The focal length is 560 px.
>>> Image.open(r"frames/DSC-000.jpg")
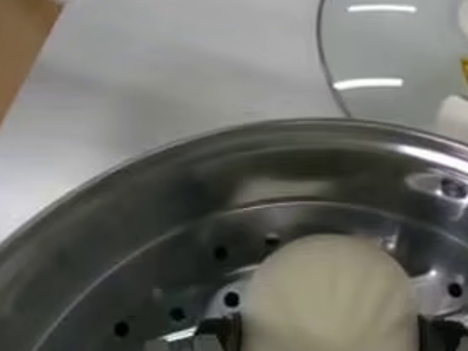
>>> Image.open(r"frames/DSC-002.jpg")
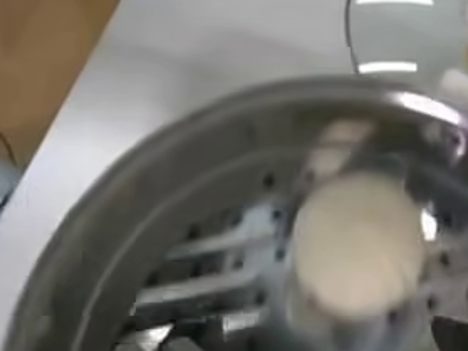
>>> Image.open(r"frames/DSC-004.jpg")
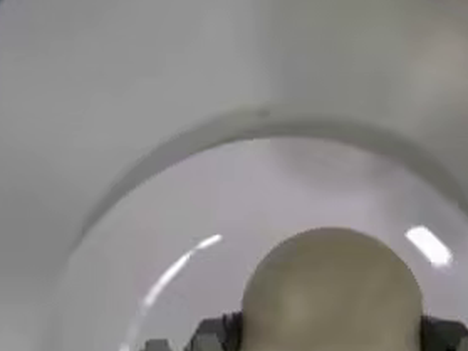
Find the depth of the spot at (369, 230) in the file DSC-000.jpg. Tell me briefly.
Somewhere near 25 cm.
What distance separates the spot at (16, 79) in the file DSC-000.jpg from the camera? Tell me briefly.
Looks like 135 cm.
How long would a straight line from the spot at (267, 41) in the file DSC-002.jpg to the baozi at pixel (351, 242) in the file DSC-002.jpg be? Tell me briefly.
My estimate is 33 cm.
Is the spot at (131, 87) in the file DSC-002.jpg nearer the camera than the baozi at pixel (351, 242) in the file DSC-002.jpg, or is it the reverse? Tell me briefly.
Pretty sure it's the baozi at pixel (351, 242) in the file DSC-002.jpg.
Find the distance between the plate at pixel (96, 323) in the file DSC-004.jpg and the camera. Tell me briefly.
It's about 34 cm away.
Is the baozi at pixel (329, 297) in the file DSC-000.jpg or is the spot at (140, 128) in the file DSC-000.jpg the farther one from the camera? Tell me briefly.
I'd go with the spot at (140, 128) in the file DSC-000.jpg.
